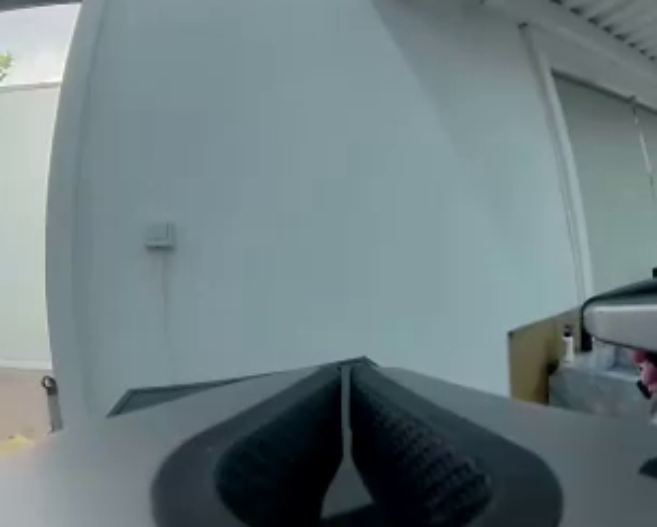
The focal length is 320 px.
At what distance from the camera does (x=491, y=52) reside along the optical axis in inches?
55.37

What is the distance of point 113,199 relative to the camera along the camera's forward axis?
0.968m

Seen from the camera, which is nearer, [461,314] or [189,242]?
[189,242]

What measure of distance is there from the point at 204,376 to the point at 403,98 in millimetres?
1317

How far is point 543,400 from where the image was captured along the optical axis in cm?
135.7

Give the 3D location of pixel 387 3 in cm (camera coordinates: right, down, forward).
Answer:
(28.0, -124.9, 124.8)

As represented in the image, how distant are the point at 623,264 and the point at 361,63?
85.59 inches

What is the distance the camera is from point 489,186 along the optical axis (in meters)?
1.350

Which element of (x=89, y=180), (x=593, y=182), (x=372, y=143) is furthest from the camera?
(x=593, y=182)

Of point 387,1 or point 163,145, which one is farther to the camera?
point 387,1

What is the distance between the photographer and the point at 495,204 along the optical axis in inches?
53.40

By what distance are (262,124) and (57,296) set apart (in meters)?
0.915

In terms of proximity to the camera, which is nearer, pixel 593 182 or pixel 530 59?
pixel 530 59

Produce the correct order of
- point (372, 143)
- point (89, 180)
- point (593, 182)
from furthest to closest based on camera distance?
point (593, 182) → point (372, 143) → point (89, 180)

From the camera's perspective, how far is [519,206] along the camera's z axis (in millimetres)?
1398

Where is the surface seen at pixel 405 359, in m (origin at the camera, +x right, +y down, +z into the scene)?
(0.287, 0.372, 1.223)

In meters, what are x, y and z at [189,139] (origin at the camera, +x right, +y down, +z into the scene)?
(-0.490, -0.418, 1.031)

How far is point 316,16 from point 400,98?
0.523 m

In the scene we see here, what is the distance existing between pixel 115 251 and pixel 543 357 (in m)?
1.806

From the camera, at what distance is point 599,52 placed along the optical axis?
1.729 metres

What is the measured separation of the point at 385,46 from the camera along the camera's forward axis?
1236mm

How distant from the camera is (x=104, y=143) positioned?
0.955 meters

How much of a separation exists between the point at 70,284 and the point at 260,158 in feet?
2.512
